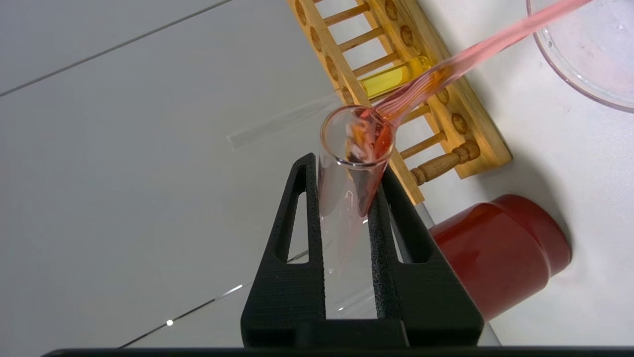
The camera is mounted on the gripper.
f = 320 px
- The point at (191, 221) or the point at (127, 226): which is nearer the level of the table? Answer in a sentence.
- It's the point at (191, 221).
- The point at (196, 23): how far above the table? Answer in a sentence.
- It's 171 millimeters up.
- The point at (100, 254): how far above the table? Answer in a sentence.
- It's 424 millimeters up.
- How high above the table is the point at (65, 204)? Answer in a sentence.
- Its height is 442 millimeters.
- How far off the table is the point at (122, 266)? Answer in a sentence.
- It's 403 millimeters up.
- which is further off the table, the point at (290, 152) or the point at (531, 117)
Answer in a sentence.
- The point at (290, 152) is higher.
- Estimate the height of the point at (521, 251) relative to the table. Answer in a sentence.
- It's 37 millimeters up.
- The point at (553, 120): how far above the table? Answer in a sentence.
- It's 0 millimeters up.
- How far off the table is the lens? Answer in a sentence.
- The camera is at 168 millimeters.
